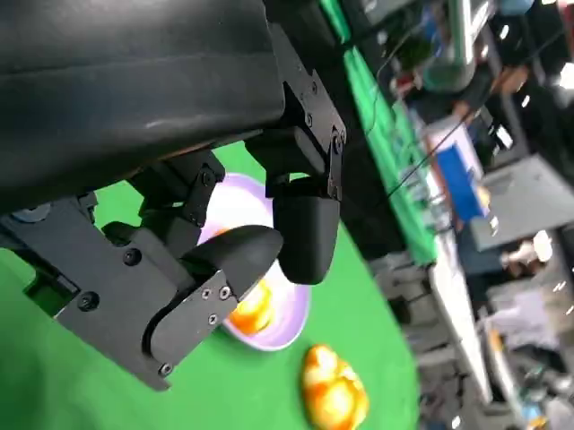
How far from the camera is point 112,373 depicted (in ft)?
0.753

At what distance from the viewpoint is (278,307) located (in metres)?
0.402

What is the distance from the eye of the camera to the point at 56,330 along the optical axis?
8.32 inches
